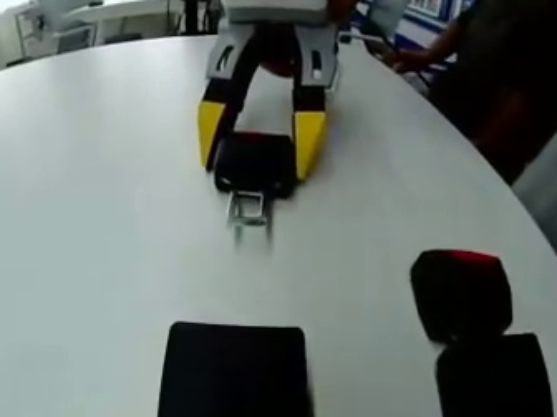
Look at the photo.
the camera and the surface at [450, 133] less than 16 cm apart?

nope

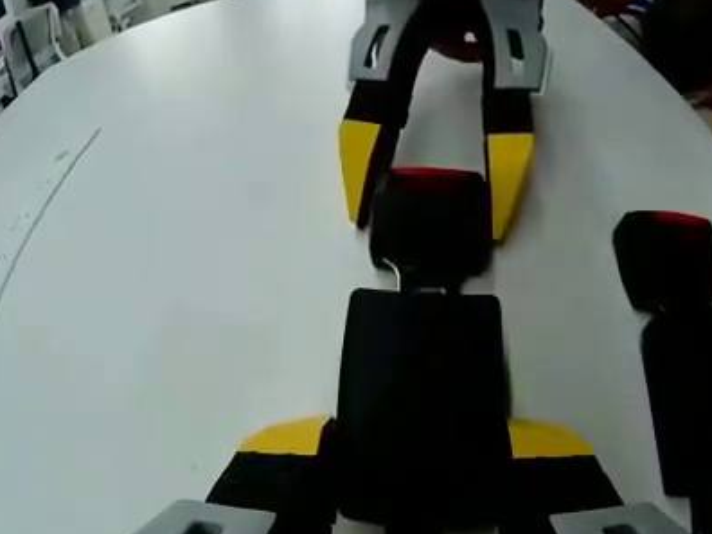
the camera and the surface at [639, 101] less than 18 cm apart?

nope

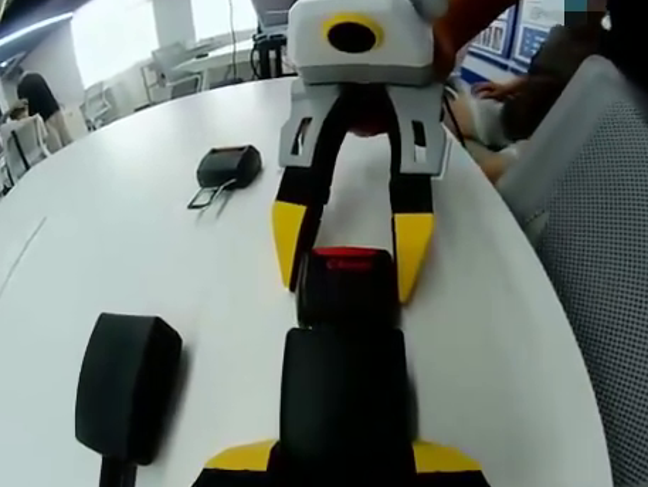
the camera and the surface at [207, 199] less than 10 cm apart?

nope

